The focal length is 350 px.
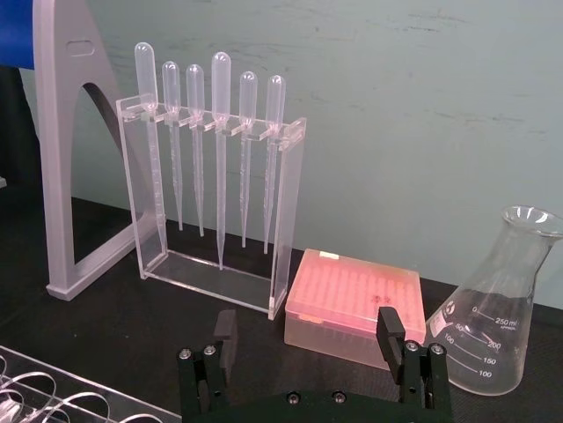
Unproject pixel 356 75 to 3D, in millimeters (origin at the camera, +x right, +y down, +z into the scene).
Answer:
(132, -239, 604)

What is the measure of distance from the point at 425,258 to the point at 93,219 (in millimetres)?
641

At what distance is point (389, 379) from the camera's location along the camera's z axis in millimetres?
291

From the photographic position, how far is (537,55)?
1.704ft

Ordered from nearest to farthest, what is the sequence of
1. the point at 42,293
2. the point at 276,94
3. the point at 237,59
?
1. the point at 276,94
2. the point at 42,293
3. the point at 237,59

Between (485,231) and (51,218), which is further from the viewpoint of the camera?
(485,231)

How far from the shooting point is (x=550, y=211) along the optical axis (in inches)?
24.58

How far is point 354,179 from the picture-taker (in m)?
0.71

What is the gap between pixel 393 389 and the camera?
285mm

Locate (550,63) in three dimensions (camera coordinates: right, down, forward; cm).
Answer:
(40.7, -22.5, 51.9)

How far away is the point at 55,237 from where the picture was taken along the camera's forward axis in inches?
12.66

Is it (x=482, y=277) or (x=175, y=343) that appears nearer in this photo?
(x=482, y=277)

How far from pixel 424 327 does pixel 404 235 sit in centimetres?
49.0

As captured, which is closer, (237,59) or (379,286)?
(379,286)

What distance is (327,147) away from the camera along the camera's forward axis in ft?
2.26

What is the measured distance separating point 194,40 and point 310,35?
0.734 feet

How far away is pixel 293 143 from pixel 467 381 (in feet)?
0.78

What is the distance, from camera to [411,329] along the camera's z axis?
0.27 meters

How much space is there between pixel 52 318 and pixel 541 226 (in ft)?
1.39

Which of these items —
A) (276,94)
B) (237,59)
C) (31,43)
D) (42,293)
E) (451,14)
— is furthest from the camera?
(237,59)

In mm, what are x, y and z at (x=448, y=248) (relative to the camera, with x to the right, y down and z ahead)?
(351, 77, 725)

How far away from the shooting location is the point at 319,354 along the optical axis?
0.31m

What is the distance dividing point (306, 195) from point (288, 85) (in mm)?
231
